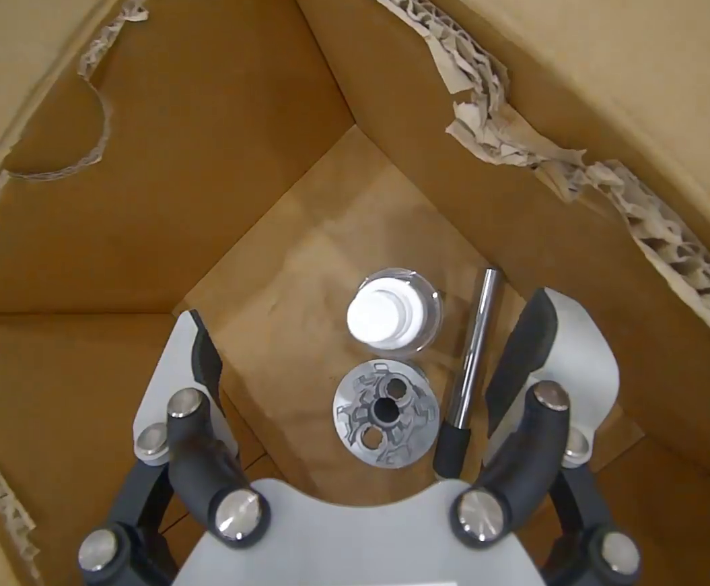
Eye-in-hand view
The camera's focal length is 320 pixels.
The actual distance between the grey metal disc seen at [385, 421] and the black-handled steel rod seen at [474, 340] is close to 75mm.
The scene depth at the grey metal disc seen at [385, 421] is 175mm.
The real-world distance between the spot at [645, 21] and the spot at [161, 401] is approximately 149mm.
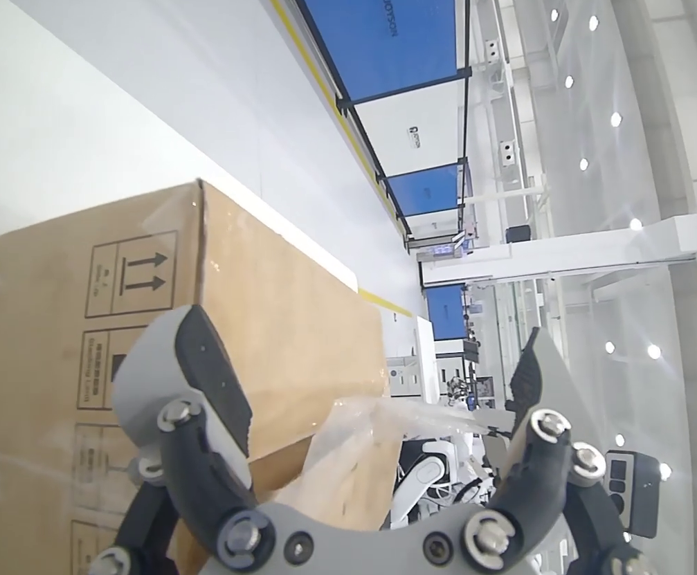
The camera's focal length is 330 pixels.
The actual distance between the spot at [679, 353] and the box seen at [264, 297] is close to 6055mm.
The scene depth at the spot at [603, 117] is 4864mm.
The real-world distance between the spot at [502, 290] and the spot at [387, 220] is approximately 3454mm.
